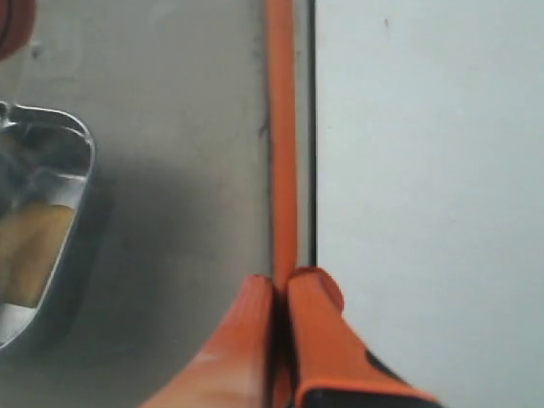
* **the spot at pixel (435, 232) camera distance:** 12.6 in
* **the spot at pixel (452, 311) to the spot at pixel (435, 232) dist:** 2.1 in
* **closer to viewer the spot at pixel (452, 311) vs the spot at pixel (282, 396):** the spot at pixel (282, 396)
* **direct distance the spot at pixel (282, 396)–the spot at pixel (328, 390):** 1.7 in
